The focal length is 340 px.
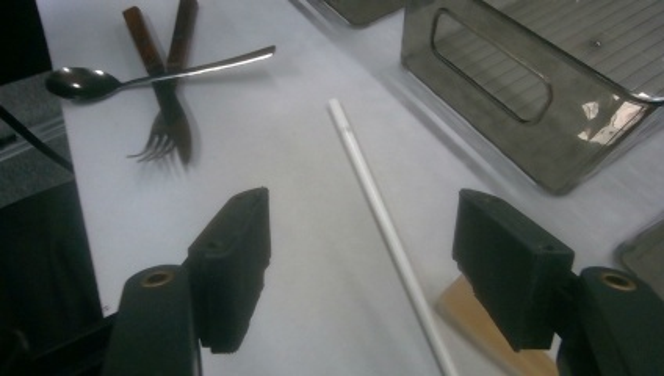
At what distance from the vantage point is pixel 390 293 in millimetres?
175

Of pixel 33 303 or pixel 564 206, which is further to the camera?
pixel 33 303

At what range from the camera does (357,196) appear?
206 mm

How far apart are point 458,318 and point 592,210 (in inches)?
4.14

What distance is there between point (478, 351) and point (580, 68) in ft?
0.437

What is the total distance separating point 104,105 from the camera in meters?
0.264

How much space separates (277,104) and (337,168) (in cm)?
7.4

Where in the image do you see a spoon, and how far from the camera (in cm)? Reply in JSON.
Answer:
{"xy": [96, 80], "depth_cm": 26.5}

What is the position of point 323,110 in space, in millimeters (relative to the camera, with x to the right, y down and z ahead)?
(-6, -56, 244)

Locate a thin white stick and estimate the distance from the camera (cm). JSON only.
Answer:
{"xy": [384, 227], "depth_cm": 19.4}

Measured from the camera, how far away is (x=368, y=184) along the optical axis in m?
0.208

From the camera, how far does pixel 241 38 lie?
0.295m

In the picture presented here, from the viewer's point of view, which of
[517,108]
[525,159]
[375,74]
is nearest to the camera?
[525,159]

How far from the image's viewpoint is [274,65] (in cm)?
27.4

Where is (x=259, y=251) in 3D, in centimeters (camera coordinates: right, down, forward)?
(-1.9, 1.6, 8.9)

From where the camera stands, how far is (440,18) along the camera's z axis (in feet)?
0.658

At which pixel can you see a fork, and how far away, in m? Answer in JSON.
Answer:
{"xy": [168, 118], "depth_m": 0.245}

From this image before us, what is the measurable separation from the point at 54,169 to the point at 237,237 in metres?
1.317

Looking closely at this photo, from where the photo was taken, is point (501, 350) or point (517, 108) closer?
point (501, 350)

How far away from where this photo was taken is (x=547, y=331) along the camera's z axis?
0.233ft
